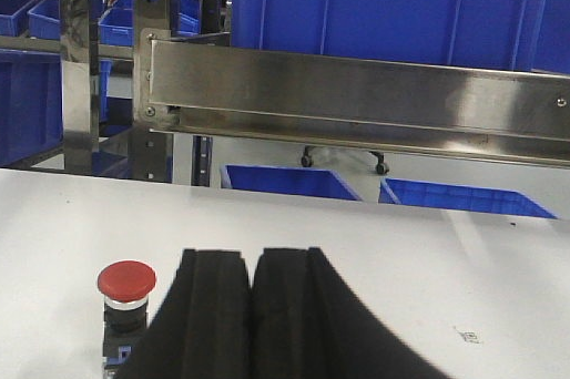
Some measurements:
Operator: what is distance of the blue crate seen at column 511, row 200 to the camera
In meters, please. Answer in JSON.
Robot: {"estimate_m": 1.583}
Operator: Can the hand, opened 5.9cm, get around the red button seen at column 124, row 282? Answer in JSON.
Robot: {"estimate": true}
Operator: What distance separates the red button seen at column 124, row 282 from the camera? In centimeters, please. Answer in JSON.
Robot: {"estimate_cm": 36.1}
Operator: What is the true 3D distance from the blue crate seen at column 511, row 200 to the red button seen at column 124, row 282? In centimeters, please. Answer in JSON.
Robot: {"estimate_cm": 148.3}
